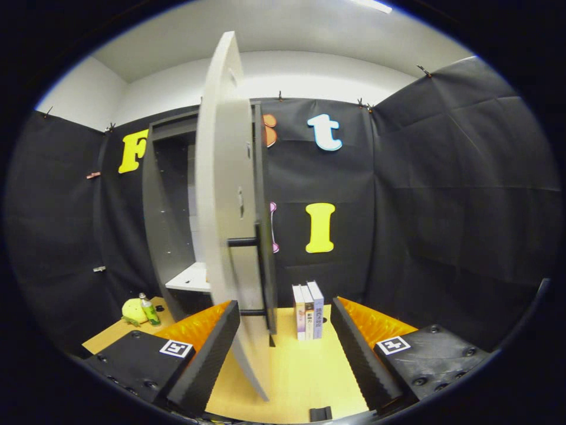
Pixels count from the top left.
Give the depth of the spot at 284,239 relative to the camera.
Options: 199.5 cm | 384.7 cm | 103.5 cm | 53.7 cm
103.5 cm
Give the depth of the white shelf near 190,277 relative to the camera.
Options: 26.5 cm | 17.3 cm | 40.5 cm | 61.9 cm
61.9 cm
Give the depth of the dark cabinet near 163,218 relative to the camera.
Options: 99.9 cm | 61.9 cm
61.9 cm
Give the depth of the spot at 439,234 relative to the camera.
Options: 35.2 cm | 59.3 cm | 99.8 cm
59.3 cm
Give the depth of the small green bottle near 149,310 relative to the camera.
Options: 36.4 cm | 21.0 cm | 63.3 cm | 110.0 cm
63.3 cm
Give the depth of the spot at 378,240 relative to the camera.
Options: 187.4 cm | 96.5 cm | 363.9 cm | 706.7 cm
96.5 cm
